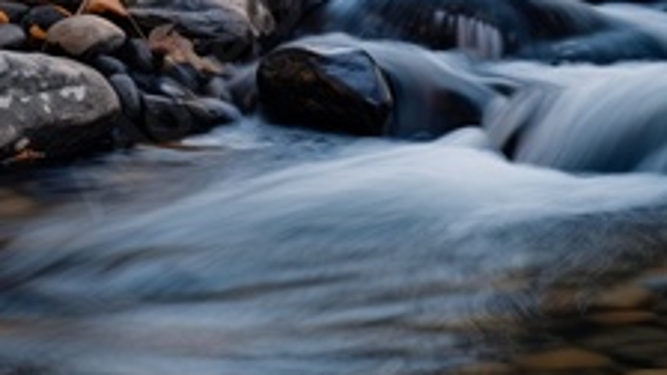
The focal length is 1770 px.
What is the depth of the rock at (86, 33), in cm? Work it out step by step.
Edge pixels: (47, 44), (123, 29)
Real size ≈ 24.6 cm
Apparent size = √((123 - 47)² + (44 - 29)²) = 77 px
Distance from the camera = focal length · real size / apparent size = 1770 · 24.6 / 77 = 565.5 cm
